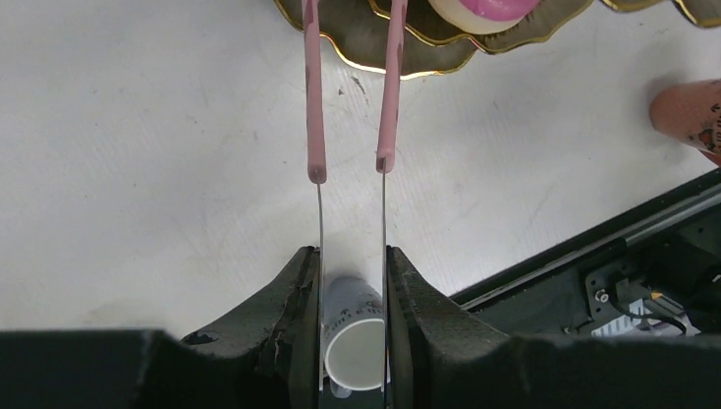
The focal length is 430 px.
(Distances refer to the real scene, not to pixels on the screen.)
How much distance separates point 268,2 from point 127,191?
18.6 cm

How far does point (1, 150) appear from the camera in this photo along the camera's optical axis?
313mm

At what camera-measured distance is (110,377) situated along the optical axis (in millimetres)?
32

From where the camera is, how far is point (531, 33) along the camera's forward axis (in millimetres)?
237

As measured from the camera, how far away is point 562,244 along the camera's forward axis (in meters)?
0.454

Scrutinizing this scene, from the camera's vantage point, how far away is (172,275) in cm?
37.2

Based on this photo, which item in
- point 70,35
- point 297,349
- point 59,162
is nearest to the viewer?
point 297,349

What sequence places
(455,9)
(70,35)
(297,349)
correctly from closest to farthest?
(297,349)
(455,9)
(70,35)

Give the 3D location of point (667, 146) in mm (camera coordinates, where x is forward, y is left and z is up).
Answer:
(440, -321, 60)

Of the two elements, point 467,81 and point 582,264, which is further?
point 582,264

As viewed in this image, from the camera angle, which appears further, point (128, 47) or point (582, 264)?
point (582, 264)

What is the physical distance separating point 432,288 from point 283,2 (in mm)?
262

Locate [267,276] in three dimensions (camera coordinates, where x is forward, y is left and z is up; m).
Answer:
(0.392, 0.085, -0.066)

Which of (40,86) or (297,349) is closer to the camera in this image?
(297,349)

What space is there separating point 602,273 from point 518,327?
0.111m

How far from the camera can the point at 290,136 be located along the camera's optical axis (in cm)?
35.5

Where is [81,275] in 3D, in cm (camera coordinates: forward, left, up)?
(35.5, 23.5, -6.0)

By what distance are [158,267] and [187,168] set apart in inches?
3.66

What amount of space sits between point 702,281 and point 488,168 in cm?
24.2

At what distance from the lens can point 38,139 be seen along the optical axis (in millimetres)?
316

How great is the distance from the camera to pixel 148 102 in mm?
324

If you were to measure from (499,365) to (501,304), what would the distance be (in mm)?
459

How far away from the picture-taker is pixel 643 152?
43.7 centimetres
